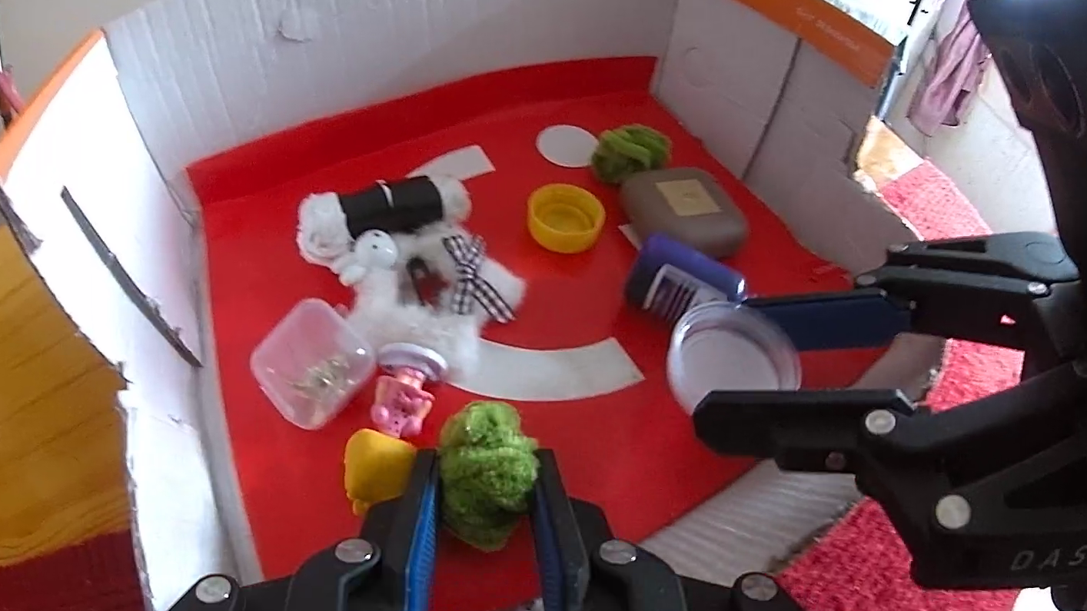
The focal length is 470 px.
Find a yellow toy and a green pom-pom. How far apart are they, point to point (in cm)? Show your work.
Yellow toy: pixel (378, 461), depth ≈ 11.6 cm
Green pom-pom: pixel (490, 468), depth ≈ 10.3 cm
Difference across the image ≈ 2.8 cm
Depth difference = 11.6 − 10.3 = 1.3 cm
Total distance = √(difference across the image² + depth difference²) = √(2.8² + 1.3²) = 3.1 cm
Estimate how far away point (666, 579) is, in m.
0.069
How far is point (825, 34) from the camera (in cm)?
12.7
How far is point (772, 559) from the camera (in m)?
0.084
